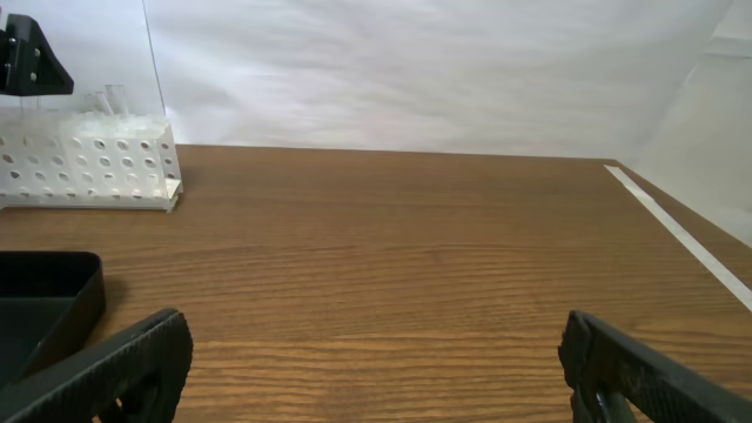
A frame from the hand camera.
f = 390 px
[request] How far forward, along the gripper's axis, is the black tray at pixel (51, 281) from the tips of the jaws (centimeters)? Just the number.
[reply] 16.6
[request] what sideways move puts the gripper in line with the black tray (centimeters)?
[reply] left 26.2
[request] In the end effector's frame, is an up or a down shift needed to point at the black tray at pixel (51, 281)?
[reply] down
